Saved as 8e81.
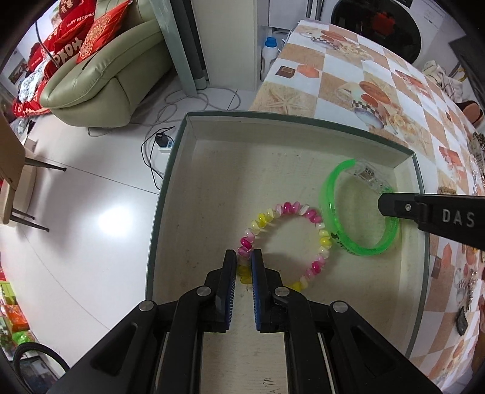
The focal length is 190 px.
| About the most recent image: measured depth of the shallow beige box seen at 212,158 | 15.3 centimetres |
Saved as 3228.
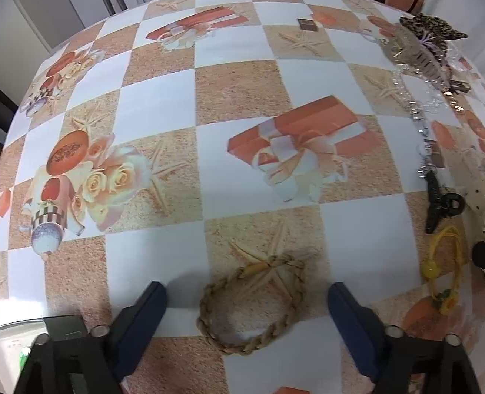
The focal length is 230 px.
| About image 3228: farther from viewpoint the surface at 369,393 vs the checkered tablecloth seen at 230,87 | the checkered tablecloth seen at 230,87 |
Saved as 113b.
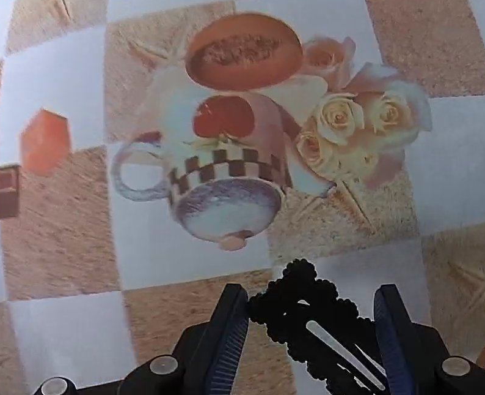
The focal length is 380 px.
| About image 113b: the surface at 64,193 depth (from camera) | 16.5 centimetres |
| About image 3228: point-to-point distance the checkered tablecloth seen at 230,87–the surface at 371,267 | 15.5 centimetres |
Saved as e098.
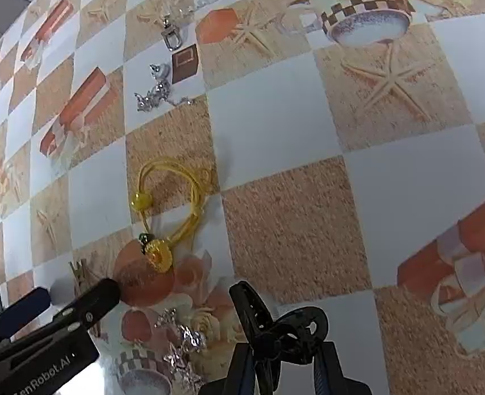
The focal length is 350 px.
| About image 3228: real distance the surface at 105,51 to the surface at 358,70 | 26.4 centimetres |
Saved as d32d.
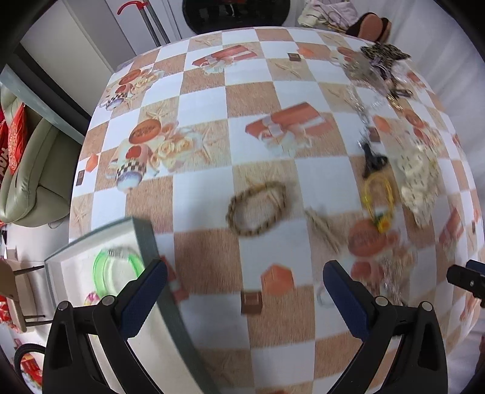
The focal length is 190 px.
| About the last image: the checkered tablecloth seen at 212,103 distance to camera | 21.4 centimetres |
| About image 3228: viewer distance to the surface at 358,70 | 16.6 centimetres |
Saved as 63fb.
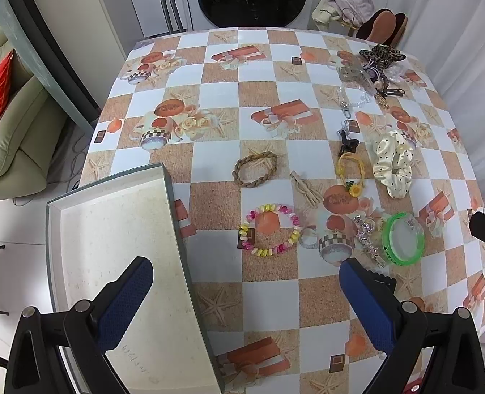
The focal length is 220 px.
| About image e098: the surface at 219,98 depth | 20.0 centimetres |
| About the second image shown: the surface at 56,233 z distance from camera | 12.7 centimetres |
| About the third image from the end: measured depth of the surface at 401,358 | 13.2 centimetres |
